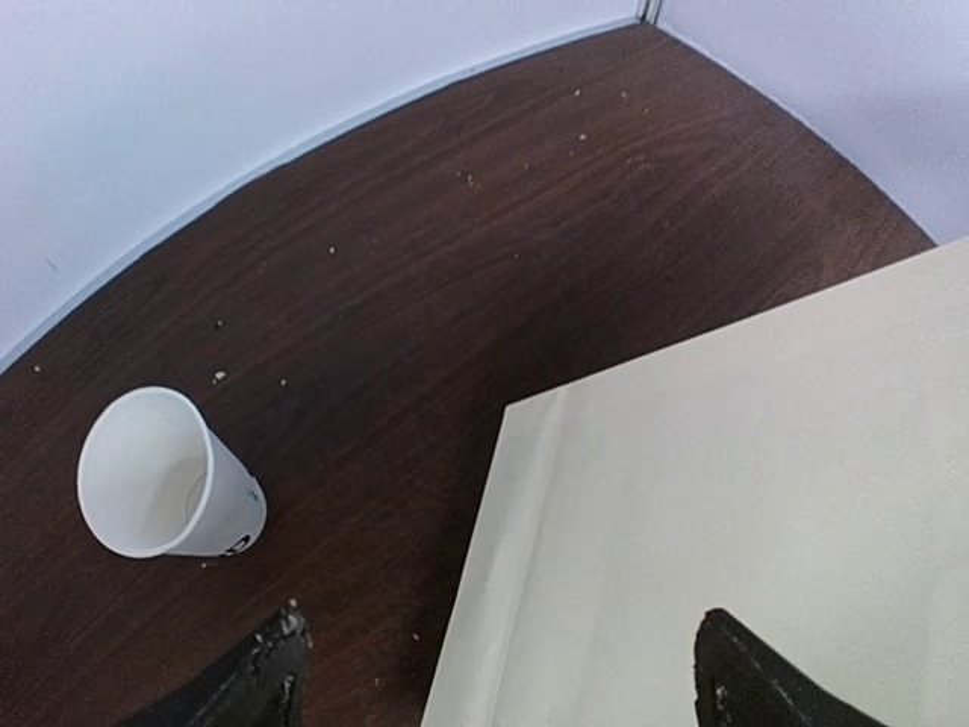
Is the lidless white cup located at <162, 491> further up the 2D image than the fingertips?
yes

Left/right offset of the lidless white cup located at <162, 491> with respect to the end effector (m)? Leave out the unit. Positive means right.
-0.22

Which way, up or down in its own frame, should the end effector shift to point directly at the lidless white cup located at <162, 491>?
down

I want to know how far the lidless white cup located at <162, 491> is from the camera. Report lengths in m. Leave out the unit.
0.27

